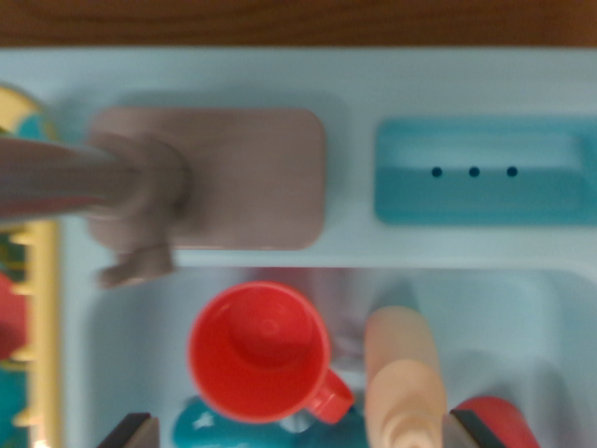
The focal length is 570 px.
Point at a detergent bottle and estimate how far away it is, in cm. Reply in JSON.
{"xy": [403, 377], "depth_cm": 19.8}
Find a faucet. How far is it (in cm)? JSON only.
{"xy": [65, 177], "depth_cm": 12.2}
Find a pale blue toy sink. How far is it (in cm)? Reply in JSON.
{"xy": [523, 317], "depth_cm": 27.1}
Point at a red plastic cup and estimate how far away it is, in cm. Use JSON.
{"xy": [259, 350], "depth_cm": 27.4}
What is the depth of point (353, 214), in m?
0.209
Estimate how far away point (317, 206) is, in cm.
19.5
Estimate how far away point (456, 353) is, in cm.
27.4
